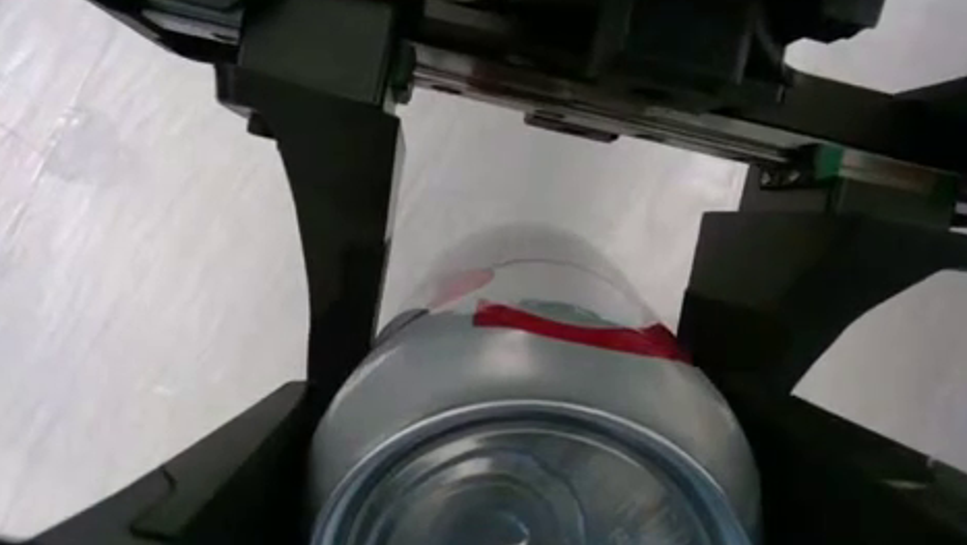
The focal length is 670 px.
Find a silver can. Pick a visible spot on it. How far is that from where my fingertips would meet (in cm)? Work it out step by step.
Where the fingertips would meet: pixel (523, 423), depth ≈ 10.9 cm
Silver can: pixel (537, 494), depth ≈ 7.8 cm
Ahead = object depth − fingertip depth = 7.8 − 10.9 = -3.1 cm
Right of the fingertips ≈ -0.1 cm
Down from the fingertips ≈ 0.3 cm
Distance = √(ahead² + right² + down²) = √((-3.1)² + (-0.1)² + 0.3²) = 3.1 cm
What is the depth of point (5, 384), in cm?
26.7
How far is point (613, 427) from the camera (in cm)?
7.6
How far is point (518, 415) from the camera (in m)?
0.077
